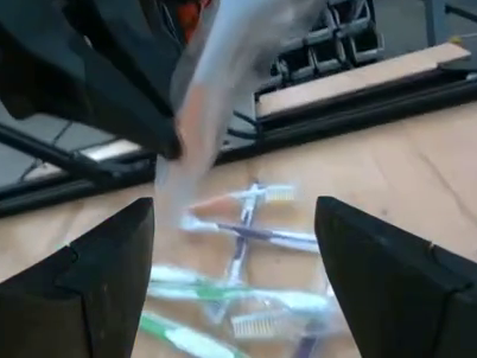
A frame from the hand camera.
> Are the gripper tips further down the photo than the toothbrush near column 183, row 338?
No.
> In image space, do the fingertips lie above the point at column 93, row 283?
Yes.
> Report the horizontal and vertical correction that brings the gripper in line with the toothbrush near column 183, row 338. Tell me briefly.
2.1 centimetres left and 18.4 centimetres down.
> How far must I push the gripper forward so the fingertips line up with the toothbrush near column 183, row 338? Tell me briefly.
Looks like 12.6 centimetres.
